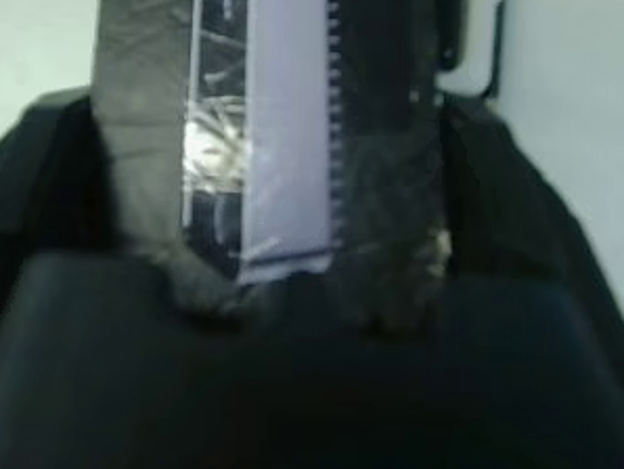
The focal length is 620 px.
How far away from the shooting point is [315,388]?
5.1 centimetres

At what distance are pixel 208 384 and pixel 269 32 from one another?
64mm

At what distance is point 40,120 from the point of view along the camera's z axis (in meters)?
0.087

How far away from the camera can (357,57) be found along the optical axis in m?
0.095

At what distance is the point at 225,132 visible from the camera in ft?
0.306

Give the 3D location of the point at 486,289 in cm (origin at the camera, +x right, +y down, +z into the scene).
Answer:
(1.6, 0.5, 6.1)

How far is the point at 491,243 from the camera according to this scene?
7.8cm

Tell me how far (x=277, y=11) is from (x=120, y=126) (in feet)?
0.103

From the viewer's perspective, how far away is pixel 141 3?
0.097m

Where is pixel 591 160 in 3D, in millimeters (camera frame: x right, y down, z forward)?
(84, -23, 192)

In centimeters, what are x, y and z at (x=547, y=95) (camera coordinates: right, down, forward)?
(7.2, -4.3, 19.3)

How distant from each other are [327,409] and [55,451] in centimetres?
2.0

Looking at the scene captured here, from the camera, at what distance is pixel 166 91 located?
9.5 centimetres

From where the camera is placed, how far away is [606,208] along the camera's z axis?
19.1cm

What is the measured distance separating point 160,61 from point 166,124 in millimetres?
11

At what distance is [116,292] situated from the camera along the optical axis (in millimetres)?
55
